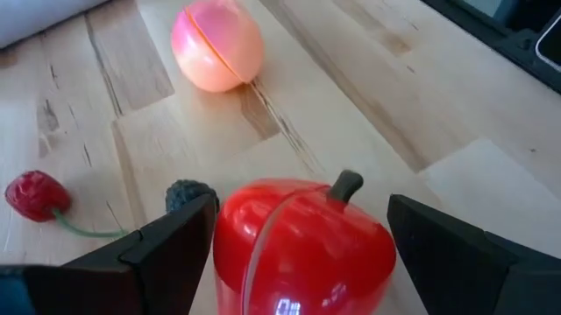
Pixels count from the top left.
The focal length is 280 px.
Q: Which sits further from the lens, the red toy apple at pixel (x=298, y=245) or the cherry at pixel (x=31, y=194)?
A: the cherry
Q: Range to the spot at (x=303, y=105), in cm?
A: 16.2 cm
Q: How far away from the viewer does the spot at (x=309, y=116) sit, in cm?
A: 15.8 cm
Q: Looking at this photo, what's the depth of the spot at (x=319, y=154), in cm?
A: 14.5 cm
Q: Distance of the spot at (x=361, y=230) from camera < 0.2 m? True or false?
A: true
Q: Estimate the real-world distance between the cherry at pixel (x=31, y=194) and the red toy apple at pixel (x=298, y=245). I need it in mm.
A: 137 mm
